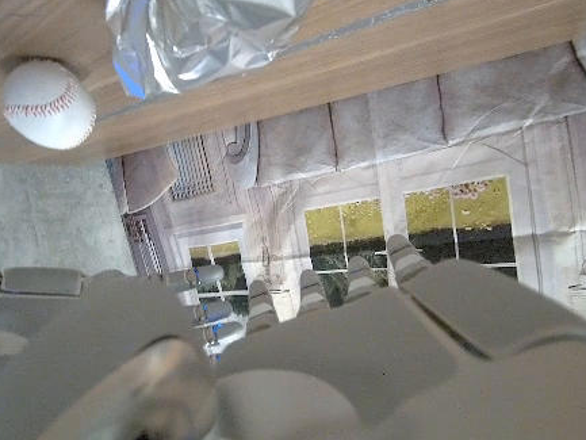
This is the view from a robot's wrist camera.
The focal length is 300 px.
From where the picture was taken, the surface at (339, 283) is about 62.7cm away.
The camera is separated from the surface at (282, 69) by 39.2cm.
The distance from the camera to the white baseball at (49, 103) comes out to 25.0cm.
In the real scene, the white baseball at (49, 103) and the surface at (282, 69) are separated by 25.6cm, point to point.
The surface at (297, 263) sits 66.1cm from the camera.
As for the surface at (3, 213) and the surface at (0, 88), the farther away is the surface at (3, 213).
